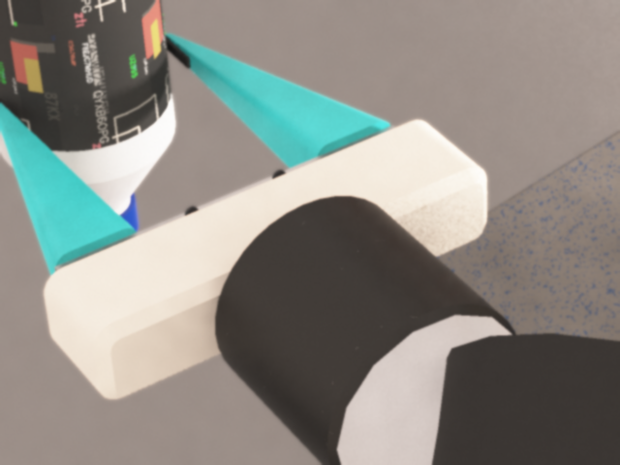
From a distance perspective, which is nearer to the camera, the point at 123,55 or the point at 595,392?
the point at 595,392

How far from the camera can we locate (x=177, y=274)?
774mm

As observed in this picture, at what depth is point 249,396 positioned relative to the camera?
7.019ft

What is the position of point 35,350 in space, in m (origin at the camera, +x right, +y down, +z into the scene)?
(-0.247, 0.106, 2.185)

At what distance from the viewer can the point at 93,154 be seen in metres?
0.883

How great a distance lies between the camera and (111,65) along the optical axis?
86.4cm

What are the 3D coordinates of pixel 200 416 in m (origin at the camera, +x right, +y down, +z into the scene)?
(-0.097, 0.161, 2.139)

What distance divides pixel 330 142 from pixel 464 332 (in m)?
0.135

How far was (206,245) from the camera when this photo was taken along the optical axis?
2.574 ft

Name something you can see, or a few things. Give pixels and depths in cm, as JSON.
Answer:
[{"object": "bottle", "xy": [91, 87], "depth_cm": 86.5}]

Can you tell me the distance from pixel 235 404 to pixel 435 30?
39.7 centimetres

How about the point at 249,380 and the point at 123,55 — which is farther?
the point at 123,55

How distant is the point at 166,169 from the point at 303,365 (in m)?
1.509

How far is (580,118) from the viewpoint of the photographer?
2.191 m

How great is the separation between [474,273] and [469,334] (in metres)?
0.463

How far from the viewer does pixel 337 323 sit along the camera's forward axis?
0.728 m

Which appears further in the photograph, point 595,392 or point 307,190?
point 307,190

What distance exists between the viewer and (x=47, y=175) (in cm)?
83.2
